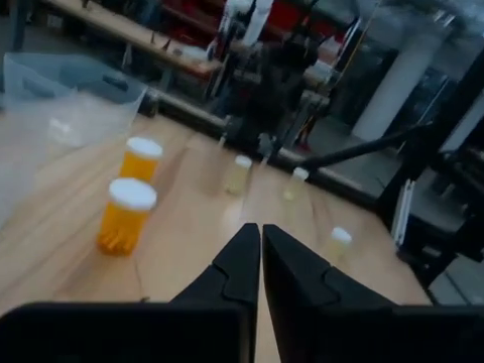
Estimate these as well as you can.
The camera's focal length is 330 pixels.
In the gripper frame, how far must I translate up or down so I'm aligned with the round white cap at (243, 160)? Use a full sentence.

The up/down offset of the round white cap at (243, 160) from the tool axis, in gripper coordinates, is 3.5 in down.

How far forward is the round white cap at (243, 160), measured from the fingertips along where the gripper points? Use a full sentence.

The approach depth from the fingertips to the round white cap at (243, 160) is about 16.3 in.

